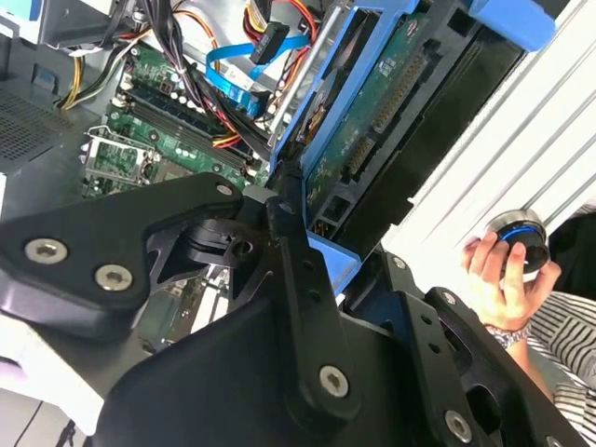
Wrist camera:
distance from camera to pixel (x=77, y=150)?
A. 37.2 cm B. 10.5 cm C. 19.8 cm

A

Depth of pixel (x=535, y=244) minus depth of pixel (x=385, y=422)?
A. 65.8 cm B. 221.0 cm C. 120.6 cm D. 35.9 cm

D

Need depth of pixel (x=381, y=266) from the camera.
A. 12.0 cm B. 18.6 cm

A

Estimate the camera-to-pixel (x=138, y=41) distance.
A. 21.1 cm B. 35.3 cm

B

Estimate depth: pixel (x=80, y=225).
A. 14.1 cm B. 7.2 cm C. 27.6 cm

B

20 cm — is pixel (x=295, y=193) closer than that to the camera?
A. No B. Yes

B

